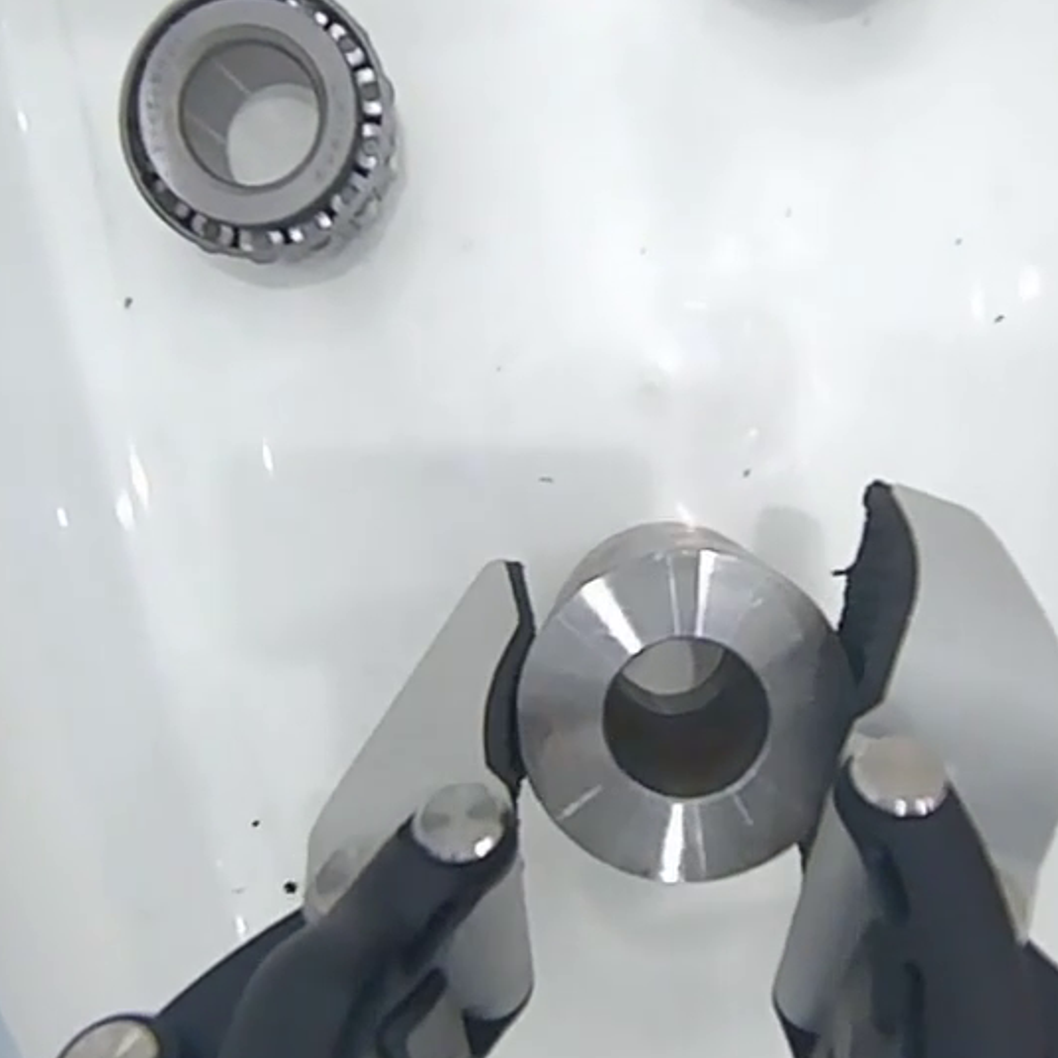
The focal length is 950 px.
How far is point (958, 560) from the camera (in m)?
0.105
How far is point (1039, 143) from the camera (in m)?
0.141
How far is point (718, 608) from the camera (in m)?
0.109
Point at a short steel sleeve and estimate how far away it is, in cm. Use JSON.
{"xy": [681, 724], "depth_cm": 11.2}
